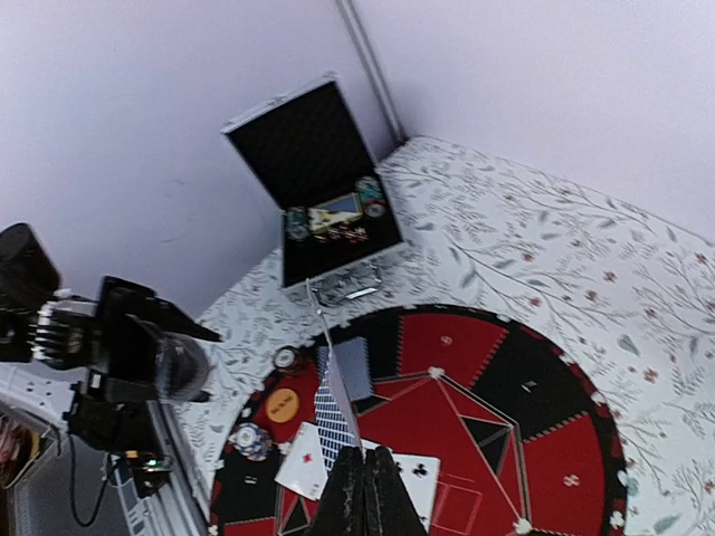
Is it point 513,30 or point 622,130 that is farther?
point 513,30

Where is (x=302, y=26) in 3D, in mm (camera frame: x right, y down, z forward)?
(-105, -439, 600)

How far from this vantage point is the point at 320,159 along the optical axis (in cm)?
65.8

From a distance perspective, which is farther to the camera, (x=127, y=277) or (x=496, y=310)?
(x=127, y=277)

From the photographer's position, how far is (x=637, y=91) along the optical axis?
0.344m

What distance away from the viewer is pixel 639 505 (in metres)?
0.244

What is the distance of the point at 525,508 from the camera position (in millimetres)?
291

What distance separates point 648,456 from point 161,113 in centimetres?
79.7

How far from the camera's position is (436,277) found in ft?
1.718

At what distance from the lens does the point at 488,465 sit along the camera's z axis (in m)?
0.335

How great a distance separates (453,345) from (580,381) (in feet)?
0.521

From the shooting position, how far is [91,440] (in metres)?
0.409

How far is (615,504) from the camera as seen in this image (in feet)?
0.837

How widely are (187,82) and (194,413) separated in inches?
20.91

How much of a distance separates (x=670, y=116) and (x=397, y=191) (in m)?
0.473

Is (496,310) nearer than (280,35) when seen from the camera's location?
Yes

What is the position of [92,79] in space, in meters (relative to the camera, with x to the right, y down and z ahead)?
(-0.411, -0.285, 0.437)

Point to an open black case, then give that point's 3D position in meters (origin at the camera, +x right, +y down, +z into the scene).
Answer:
(318, 179), at (-0.075, -0.159, 0.690)
